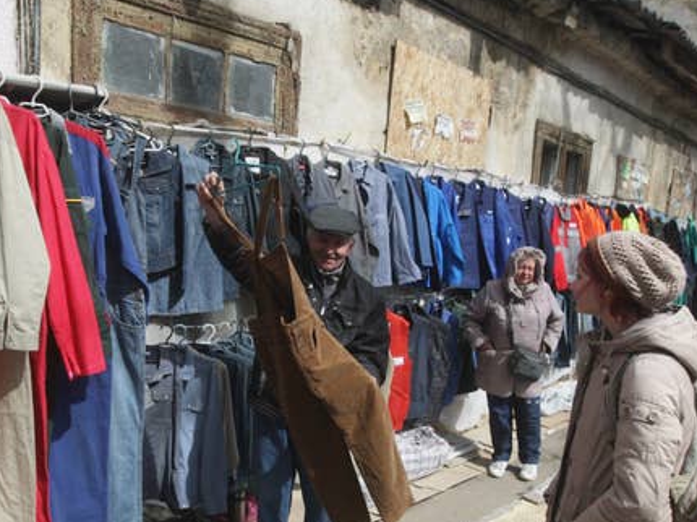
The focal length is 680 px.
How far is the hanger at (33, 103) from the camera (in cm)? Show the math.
Opposite edges: (44, 80), (29, 108)
Physical span ≈ 13.3 cm
Span in pixels = sqrt((44 - 29)^2 + (108 - 80)^2) = 32 px
Depth = focal length * physical span / span in pixels = 680 * 13.3 / 32 = 282.6 cm
